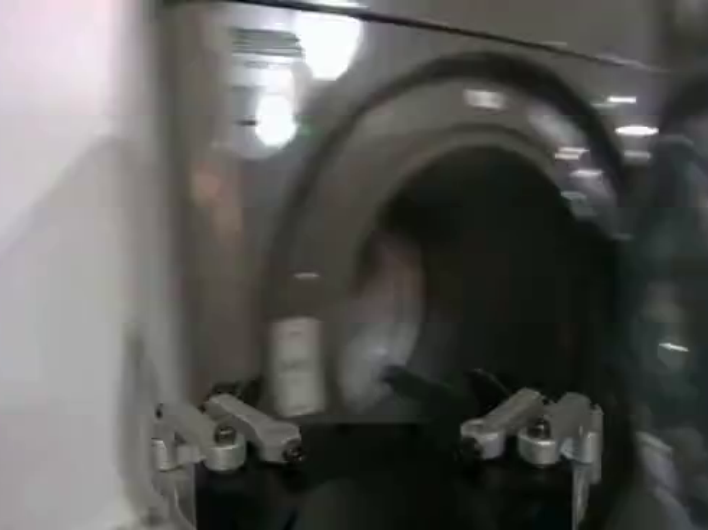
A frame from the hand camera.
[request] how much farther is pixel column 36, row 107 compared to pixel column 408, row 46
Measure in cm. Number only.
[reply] 51.9
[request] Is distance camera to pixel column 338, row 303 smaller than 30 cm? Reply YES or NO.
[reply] NO
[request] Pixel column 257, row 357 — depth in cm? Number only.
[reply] 38.4
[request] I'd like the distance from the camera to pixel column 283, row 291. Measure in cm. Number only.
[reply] 39.4
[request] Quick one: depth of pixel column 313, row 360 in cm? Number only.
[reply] 40.9
